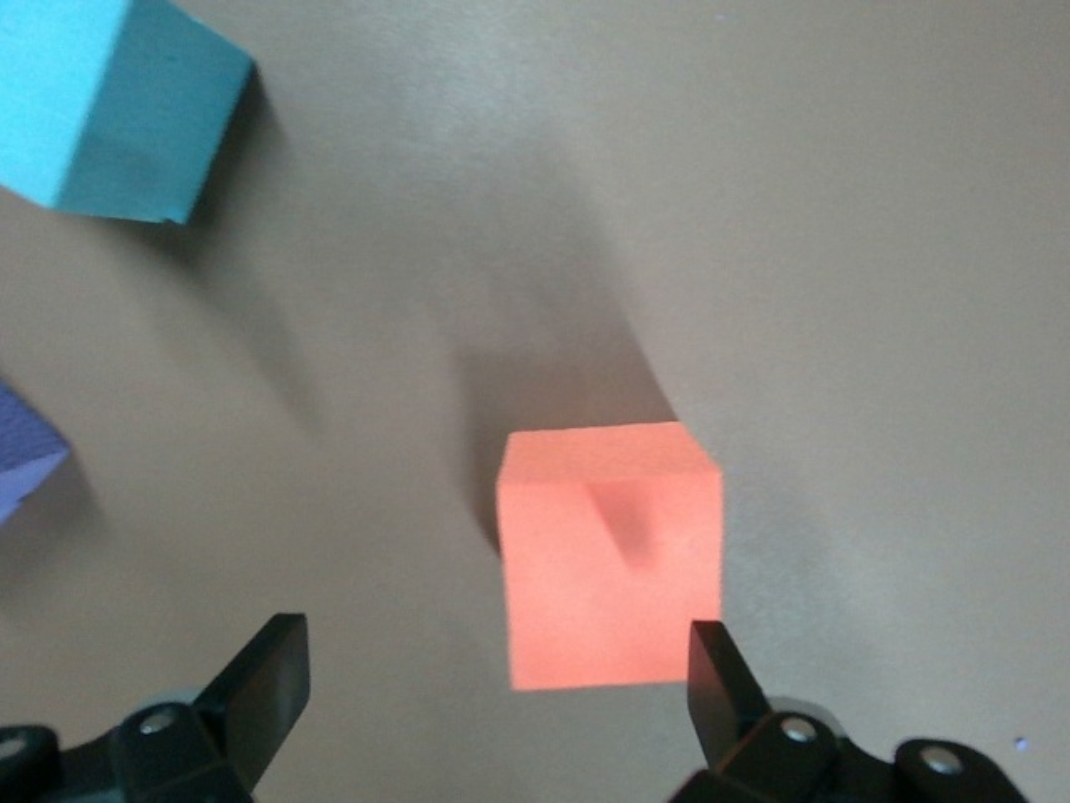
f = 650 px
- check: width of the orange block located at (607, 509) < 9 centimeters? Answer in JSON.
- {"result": true}
